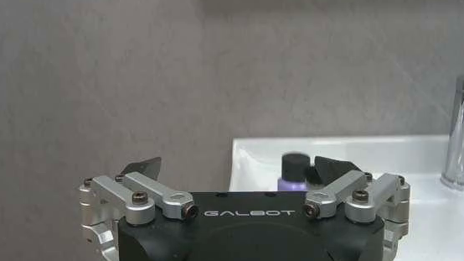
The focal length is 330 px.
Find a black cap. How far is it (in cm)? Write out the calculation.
Pixel: (293, 171)
Opposite edges: (295, 182), (296, 152)
Size in the image = √((296 − 295)² + (182 − 152)²) = 30 px
Actual size ≈ 3.7 cm
Distance = focal length × actual size / size in the image = 330 × 3.7 / 30 = 40.7 cm
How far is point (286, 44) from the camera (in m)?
0.63
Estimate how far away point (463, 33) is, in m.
0.60
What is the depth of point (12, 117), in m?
0.70
